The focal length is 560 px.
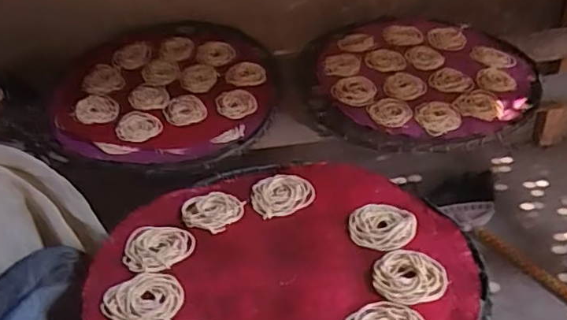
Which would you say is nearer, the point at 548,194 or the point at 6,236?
the point at 6,236

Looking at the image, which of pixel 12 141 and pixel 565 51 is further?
pixel 565 51

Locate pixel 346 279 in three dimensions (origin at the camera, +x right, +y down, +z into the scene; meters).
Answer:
(0.060, 0.113, 0.533)

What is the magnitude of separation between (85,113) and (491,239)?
81.6 cm

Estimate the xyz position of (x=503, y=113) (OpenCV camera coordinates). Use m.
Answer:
(0.348, -0.073, 0.895)

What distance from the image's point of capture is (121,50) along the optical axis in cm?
102.0

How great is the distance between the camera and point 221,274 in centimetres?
54.4

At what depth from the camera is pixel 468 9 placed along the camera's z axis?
4.329 feet

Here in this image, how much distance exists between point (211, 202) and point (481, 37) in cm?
68.4

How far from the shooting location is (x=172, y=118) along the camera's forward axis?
89.9 cm

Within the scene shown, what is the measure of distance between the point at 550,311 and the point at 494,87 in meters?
0.41

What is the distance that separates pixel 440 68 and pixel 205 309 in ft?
2.24

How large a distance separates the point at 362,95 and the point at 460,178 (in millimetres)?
544

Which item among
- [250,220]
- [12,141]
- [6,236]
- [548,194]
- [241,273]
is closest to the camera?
[241,273]

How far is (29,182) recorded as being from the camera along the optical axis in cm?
76.4

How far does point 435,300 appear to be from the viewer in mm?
507

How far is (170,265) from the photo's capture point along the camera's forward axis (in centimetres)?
55.3

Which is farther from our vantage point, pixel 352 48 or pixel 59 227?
pixel 352 48

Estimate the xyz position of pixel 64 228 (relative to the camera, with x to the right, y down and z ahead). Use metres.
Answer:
(-0.300, 0.094, 0.771)

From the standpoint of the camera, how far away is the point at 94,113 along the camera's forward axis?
89.1 centimetres

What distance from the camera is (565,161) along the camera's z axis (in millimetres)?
1429

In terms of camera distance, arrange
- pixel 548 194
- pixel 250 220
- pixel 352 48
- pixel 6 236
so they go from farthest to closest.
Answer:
pixel 548 194 → pixel 352 48 → pixel 6 236 → pixel 250 220

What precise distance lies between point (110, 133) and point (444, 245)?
0.54 meters
